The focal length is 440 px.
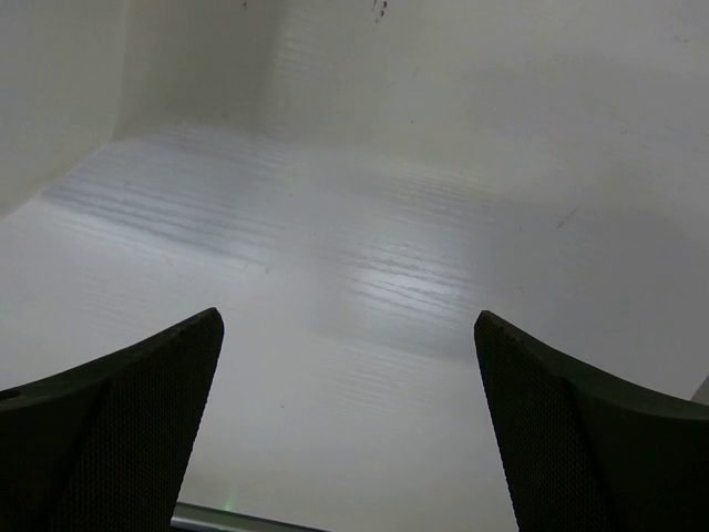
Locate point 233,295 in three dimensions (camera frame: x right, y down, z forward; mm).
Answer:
(-72, 18, 237)

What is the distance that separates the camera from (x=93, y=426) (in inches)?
3.11

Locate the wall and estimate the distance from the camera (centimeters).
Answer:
[500,67], 18.5 centimeters

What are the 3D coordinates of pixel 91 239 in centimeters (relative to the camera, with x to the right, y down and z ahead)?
(-14.3, -1.2, 22.6)

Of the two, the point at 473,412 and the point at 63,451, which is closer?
the point at 63,451

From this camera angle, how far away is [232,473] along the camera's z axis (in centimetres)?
29.6

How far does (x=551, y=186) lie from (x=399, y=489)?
0.222 m

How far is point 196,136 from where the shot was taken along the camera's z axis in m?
0.202

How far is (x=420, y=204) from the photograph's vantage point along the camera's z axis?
212 mm

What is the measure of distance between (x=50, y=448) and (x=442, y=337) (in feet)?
0.654

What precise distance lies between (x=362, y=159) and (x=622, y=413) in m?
0.162

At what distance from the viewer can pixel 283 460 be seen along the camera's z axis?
290 mm

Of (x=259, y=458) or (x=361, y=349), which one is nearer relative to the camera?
(x=361, y=349)

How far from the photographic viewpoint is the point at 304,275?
23.1 cm

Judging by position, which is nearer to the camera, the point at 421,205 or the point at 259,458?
the point at 421,205

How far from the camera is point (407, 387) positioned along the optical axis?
0.260 metres

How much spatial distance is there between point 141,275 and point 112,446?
16.8 cm

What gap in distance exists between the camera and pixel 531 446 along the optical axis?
0.323 feet
